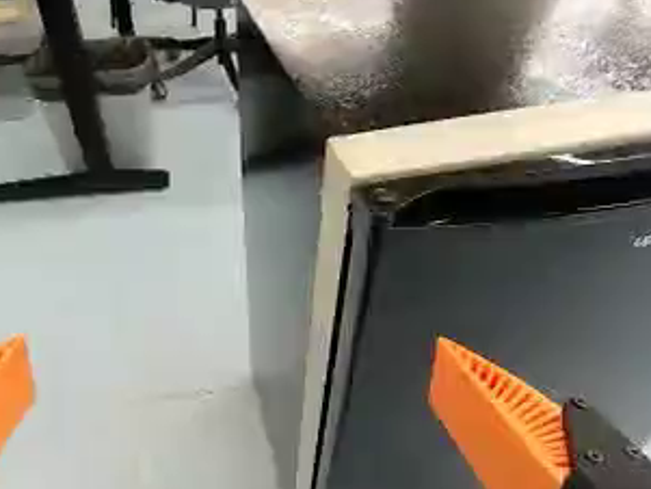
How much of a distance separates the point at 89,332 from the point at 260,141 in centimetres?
79.7

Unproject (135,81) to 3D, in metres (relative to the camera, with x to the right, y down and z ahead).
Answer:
(-0.521, -0.448, 1.342)

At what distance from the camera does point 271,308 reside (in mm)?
710

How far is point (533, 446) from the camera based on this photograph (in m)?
0.138

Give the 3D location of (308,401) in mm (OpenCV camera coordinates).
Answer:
(-22, 174, 581)

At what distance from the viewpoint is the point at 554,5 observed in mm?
566

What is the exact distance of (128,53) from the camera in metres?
1.407

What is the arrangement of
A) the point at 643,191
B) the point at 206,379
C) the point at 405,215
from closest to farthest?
the point at 405,215, the point at 643,191, the point at 206,379

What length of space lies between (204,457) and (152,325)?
13.42 inches

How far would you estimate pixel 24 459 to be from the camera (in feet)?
3.017

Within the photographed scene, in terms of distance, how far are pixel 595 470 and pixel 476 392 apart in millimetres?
40

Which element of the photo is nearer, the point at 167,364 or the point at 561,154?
the point at 561,154

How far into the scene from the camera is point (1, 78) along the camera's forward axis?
200.1cm

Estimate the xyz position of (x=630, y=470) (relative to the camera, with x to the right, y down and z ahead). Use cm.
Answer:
(6.7, 5.1, 12.9)

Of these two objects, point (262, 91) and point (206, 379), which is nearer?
point (262, 91)

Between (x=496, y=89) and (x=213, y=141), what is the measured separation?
4.677ft

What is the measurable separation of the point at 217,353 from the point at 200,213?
0.486m

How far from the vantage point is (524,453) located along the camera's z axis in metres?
0.140

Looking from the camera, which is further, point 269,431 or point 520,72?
point 269,431

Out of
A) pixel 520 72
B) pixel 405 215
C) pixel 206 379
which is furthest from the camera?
pixel 206 379

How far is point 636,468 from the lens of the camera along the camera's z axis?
0.130 meters

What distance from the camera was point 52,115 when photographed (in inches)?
53.50

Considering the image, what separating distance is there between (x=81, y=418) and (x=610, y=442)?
3.509ft
